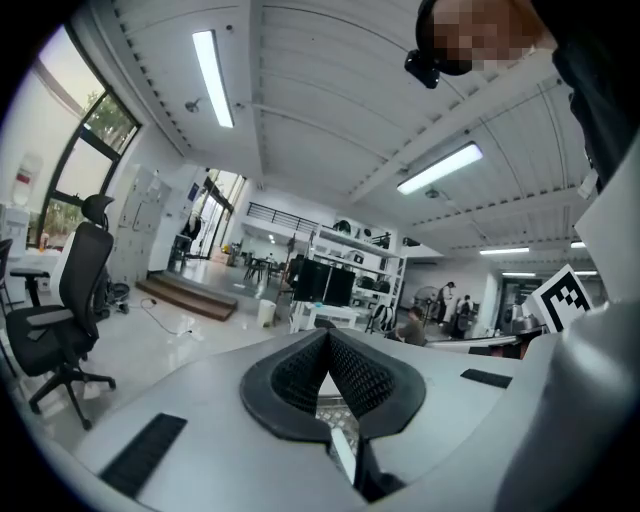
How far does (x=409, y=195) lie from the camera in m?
2.452

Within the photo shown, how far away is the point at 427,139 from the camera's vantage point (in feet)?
3.973

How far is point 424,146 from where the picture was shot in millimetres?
1279

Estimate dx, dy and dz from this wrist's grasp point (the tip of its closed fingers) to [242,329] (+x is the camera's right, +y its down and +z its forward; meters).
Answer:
(-1.206, 1.031, 1.798)

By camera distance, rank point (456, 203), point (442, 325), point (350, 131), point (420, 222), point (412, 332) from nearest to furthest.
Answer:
1. point (350, 131)
2. point (412, 332)
3. point (456, 203)
4. point (420, 222)
5. point (442, 325)

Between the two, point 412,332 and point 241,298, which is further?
point 241,298

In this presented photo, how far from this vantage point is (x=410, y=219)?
129.90 inches

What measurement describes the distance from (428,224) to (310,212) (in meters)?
3.462

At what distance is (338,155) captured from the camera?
205.9 centimetres

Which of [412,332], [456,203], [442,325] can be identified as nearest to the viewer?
[412,332]

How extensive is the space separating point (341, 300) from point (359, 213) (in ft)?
6.933

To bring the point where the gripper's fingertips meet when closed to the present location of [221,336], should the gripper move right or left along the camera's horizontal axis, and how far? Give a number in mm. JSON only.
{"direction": "left", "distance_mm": 1307}

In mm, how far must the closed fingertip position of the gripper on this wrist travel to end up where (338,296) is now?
1795

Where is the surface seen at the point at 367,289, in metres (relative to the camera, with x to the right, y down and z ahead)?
(0.804, 0.656, 2.772)

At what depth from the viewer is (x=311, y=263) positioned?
1.615 m

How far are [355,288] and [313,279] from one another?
3.982 ft

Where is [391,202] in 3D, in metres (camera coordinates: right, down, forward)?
(1.360, -1.079, 2.868)

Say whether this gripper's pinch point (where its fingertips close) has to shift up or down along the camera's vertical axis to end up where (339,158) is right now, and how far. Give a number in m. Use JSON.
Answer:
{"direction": "up", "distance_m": 1.566}

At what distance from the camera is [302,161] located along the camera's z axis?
2.367m

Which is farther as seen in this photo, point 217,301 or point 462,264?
point 462,264

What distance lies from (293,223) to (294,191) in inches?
69.09

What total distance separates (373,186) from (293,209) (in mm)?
3087

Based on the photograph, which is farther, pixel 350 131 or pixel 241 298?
pixel 241 298

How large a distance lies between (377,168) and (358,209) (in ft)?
3.856

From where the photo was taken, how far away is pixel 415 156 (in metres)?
1.436

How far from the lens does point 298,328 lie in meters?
2.237

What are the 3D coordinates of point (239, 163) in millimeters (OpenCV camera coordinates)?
(-1720, -1844, 2533)
